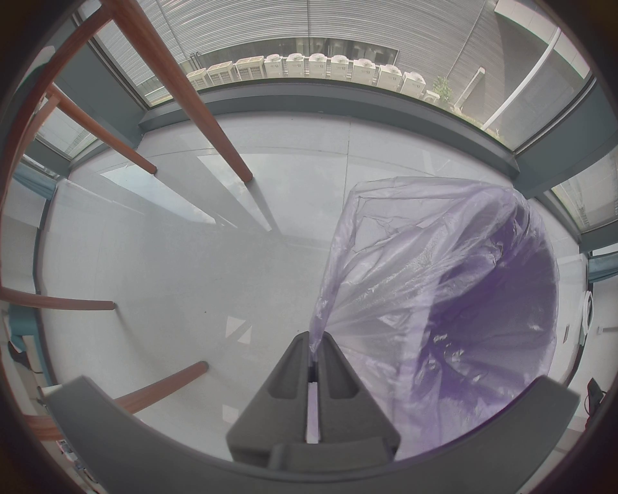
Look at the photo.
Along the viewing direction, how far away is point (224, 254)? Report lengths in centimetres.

31.5

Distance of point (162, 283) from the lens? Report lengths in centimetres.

30.8

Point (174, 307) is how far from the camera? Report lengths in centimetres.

29.8

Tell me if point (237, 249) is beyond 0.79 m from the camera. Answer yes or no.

no

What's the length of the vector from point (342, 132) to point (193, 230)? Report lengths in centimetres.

41.9

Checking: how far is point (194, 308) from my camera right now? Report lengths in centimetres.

29.7

